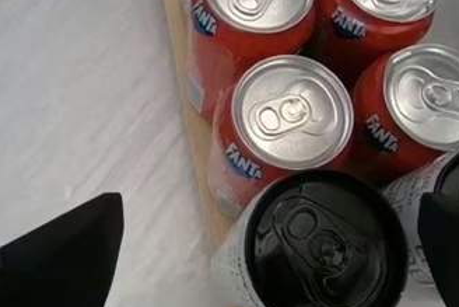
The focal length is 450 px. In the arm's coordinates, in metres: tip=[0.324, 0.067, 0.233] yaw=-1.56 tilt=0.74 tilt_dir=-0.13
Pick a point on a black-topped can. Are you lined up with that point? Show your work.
Black-topped can: at (318, 257)
Spot straight below the gripper: (241, 237)
Gap right in the picture ≈ 0.025 m
Gap up in the picture ≈ -0.006 m
Picture right, in the arm's axes = (cos(yaw), sin(yaw)) = (cos(-1.56), sin(-1.56)) = (0.011, -1.000)
Picture up, in the arm's axes = (-sin(yaw), cos(yaw)) = (1.000, 0.011)
Move = gap right × picture right + gap up × picture up = 0.025 × (0.011, -1.000) + (-0.006) × (1.000, 0.011) = (-0.006, -0.025) m
New position = tip + move = (0.324, 0.067) + (-0.006, -0.025) = (0.318, 0.042) m
Length of the move = √((-0.006)² + (-0.025)²) = 0.026 m
Lined up (within 0.02 m)? 0.026 ≥ 0.02, so no
